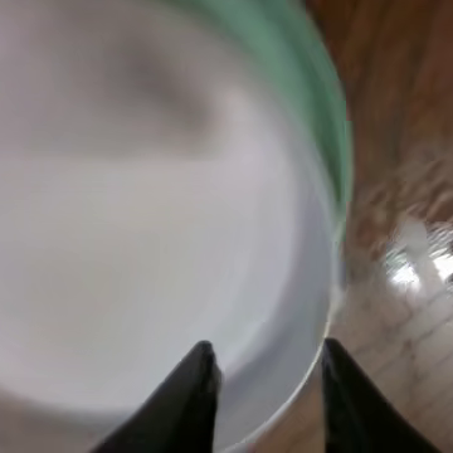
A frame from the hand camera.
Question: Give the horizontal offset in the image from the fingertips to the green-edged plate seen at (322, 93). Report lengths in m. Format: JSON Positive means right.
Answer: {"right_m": 0.022}

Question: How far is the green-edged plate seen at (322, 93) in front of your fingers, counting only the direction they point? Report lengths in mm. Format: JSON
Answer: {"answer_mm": 85}

